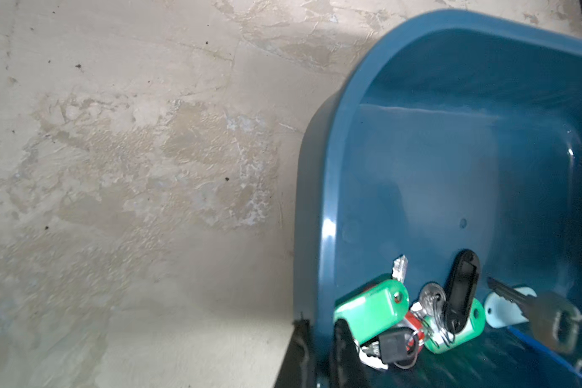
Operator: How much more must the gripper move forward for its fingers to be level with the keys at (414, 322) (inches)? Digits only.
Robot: 2.0
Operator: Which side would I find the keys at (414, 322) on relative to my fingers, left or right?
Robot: right
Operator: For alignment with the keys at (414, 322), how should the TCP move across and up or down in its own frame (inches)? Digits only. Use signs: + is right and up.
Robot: (2.1, -2.5)
